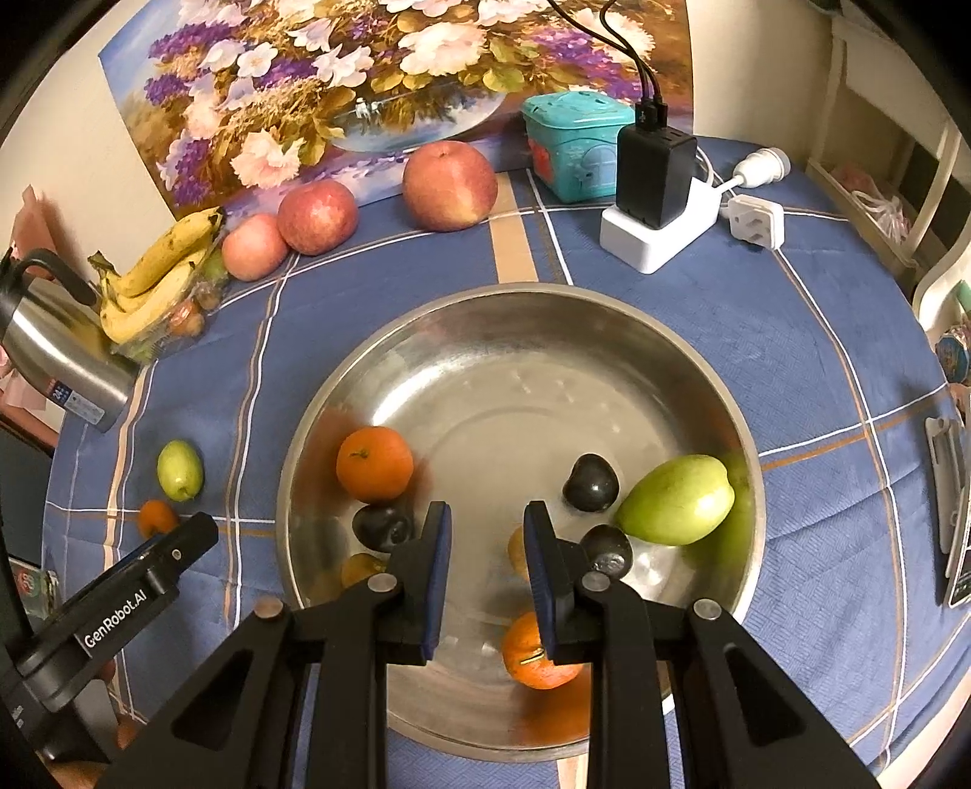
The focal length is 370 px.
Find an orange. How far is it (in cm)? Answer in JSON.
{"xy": [375, 464], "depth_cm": 17.0}
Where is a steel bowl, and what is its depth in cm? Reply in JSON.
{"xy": [500, 382], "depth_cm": 20.8}
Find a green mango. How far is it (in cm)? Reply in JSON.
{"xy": [686, 497], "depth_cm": 13.3}
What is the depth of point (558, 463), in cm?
18.5
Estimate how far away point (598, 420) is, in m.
0.189
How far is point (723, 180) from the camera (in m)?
0.264
